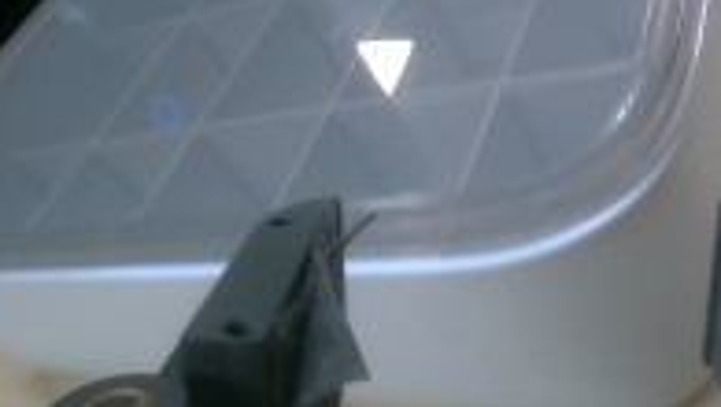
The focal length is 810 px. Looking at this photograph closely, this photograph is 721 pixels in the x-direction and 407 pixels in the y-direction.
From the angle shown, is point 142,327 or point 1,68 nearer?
point 142,327

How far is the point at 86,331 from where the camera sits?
0.275 metres

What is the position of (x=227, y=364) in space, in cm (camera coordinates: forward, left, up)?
(7.3, 1.2, -1.4)

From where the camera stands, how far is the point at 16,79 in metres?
0.361

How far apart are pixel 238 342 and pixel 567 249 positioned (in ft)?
0.326

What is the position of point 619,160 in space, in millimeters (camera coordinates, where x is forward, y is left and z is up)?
(157, -52, 9)

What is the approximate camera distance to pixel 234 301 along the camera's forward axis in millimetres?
80

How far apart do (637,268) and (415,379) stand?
78mm

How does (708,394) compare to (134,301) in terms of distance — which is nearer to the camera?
(708,394)

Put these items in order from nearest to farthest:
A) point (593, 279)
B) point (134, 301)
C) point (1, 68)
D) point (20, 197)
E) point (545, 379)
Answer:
point (593, 279) < point (545, 379) < point (134, 301) < point (20, 197) < point (1, 68)

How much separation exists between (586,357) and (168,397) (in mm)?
132

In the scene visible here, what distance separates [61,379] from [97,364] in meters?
0.058

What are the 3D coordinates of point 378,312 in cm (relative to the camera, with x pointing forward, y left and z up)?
(19.3, -0.5, -2.6)

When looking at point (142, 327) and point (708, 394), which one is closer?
point (708, 394)

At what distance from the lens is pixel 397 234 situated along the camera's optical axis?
17.5cm

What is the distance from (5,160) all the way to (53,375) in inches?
3.74

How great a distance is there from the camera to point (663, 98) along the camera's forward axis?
16.2 centimetres

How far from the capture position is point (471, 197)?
16.8 cm

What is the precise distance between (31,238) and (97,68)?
0.108 m

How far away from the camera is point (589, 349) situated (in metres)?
0.180

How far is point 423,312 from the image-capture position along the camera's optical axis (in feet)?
0.610

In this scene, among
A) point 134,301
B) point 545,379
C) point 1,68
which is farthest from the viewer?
point 1,68

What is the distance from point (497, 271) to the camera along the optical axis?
165 millimetres
